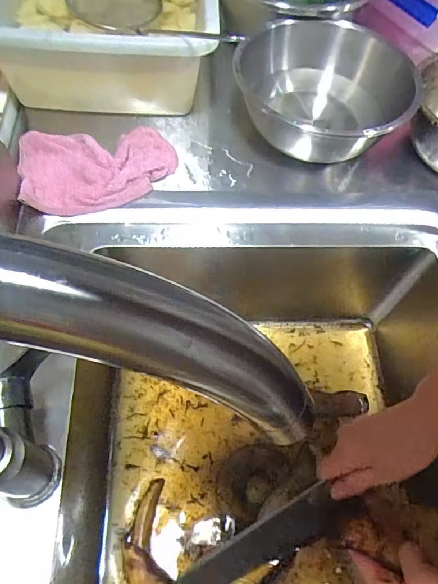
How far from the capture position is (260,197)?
1.803ft

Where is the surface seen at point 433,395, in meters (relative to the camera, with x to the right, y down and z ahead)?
(0.185, 0.089, 0.378)

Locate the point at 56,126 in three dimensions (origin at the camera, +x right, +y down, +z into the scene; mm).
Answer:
(-232, -237, 625)

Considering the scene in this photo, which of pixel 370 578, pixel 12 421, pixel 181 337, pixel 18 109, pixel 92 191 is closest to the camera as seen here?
pixel 181 337

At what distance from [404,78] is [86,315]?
68.3cm

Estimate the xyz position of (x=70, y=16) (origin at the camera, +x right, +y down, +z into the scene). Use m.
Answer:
(-0.208, -0.386, 0.613)

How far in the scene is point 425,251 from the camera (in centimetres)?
53.8

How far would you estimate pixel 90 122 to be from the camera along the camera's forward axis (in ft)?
2.055

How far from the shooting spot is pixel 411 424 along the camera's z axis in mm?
382

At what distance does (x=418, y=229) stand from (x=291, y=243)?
165 millimetres

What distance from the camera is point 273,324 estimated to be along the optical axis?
0.712m

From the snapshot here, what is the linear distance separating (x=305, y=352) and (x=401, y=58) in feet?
1.463

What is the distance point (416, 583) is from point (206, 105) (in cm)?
60.5

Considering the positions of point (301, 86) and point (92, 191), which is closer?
point (92, 191)

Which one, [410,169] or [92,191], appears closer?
[92,191]

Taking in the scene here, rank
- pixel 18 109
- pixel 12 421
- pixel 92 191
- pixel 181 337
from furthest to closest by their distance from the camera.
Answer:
pixel 18 109 → pixel 92 191 → pixel 12 421 → pixel 181 337

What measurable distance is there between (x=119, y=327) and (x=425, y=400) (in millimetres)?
359

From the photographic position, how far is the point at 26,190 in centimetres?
50.1

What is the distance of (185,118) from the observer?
625mm

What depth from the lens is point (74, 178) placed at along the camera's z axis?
1.776 ft

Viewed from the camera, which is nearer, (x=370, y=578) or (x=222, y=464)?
(x=370, y=578)

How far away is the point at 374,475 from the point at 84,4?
28.89 inches

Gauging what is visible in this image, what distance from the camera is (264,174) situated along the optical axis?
58.0 cm
